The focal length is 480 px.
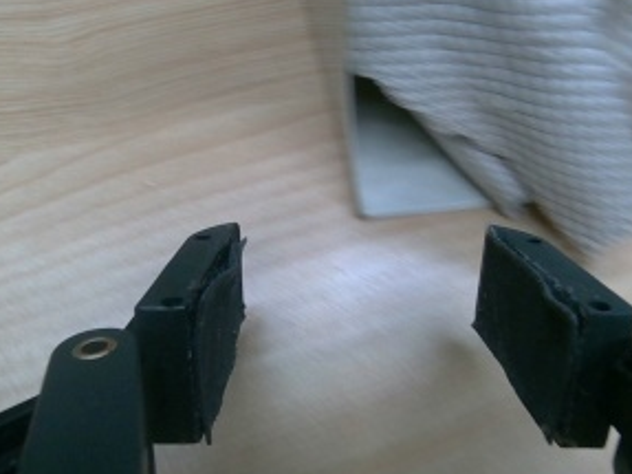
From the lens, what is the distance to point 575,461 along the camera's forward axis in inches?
3.94

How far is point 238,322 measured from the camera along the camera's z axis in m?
0.11

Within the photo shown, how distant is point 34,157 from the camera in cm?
13.5

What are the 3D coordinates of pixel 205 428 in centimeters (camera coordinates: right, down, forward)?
(-1.6, 2.9, 7.1)

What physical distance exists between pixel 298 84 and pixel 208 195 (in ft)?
0.17

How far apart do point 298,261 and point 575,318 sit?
0.225ft

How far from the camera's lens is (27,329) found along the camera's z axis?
0.11 m

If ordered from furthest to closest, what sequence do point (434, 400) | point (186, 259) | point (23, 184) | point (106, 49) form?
point (106, 49)
point (23, 184)
point (434, 400)
point (186, 259)

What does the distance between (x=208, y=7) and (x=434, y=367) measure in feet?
0.48

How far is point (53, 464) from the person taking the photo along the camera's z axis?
47 mm

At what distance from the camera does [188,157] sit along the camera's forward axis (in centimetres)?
13.7

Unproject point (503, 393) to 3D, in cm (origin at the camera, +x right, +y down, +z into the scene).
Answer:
(4.2, 3.5, 10.7)

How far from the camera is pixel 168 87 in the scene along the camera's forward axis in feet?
0.50

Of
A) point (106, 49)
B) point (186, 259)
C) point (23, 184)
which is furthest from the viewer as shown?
point (106, 49)

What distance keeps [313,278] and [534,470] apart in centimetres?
6.3

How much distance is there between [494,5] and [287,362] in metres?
0.09

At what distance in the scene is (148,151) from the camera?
0.14 m

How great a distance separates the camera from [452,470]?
99mm

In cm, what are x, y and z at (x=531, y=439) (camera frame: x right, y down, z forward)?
(4.6, 4.3, 10.2)

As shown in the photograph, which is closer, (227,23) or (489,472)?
(489,472)

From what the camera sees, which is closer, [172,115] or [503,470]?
[503,470]
